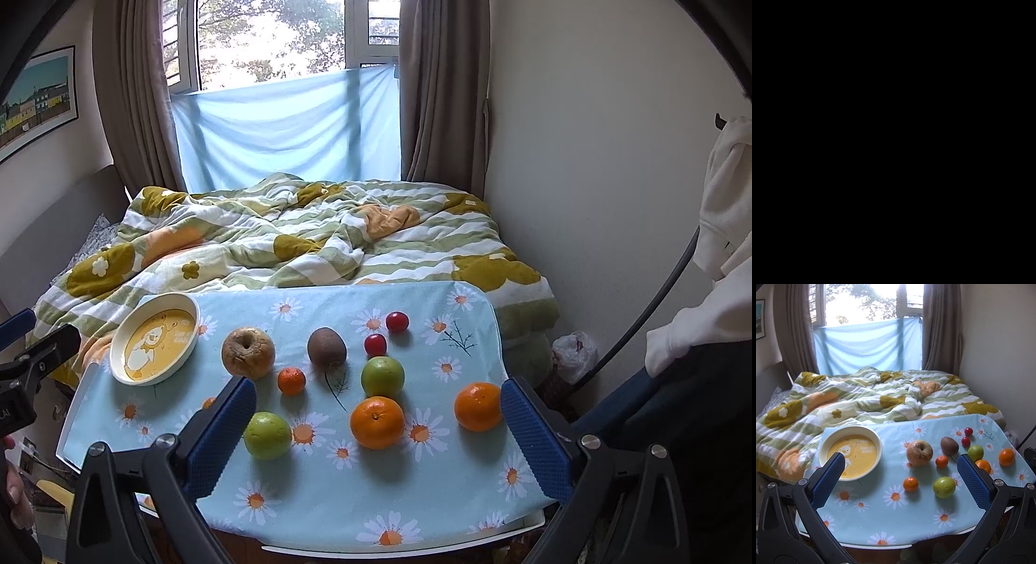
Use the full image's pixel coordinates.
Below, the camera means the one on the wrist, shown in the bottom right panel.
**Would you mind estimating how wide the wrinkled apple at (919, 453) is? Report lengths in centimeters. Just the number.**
6.9

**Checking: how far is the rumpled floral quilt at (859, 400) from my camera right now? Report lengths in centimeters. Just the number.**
88.0

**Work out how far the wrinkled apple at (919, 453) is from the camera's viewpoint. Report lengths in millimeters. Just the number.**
319

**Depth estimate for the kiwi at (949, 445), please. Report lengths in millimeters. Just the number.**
367

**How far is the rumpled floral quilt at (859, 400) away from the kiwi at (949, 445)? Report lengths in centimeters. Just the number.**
69.7

